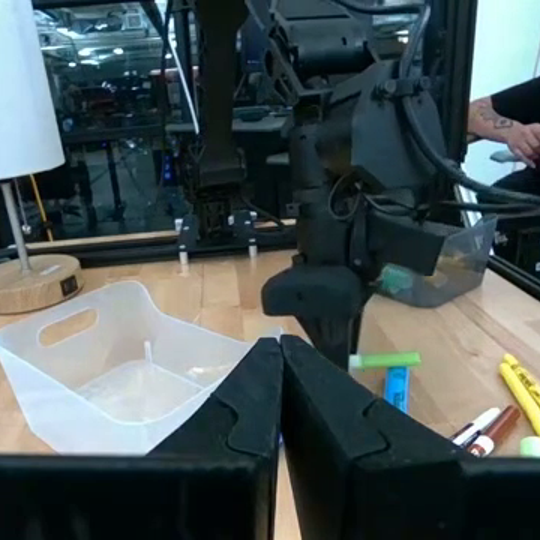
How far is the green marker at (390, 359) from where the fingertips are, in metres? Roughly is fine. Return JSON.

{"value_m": 0.32}

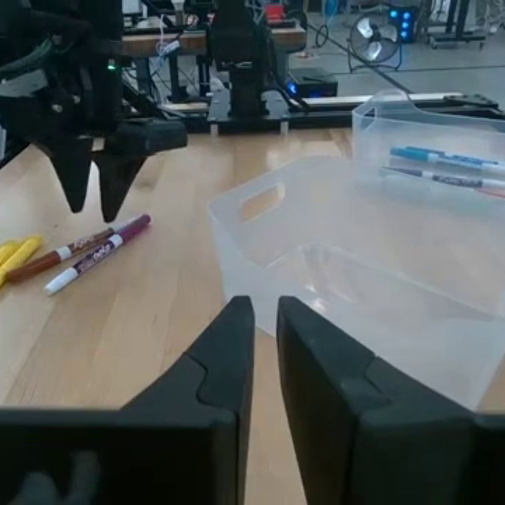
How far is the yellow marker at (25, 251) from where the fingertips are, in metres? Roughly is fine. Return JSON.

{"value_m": 0.36}

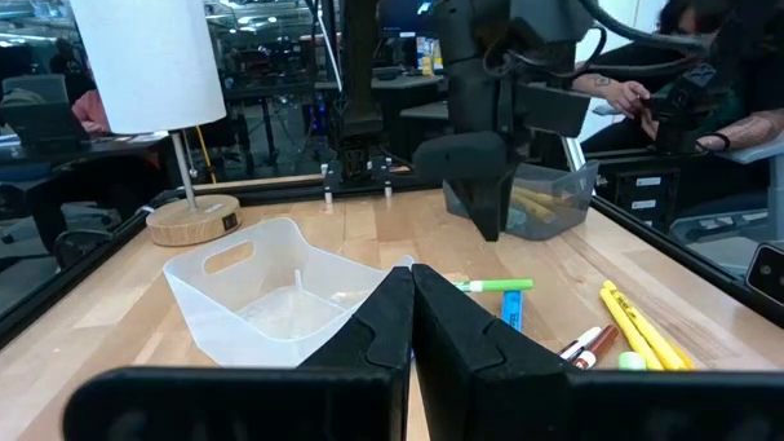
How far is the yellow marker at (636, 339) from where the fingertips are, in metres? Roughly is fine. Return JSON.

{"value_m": 0.32}

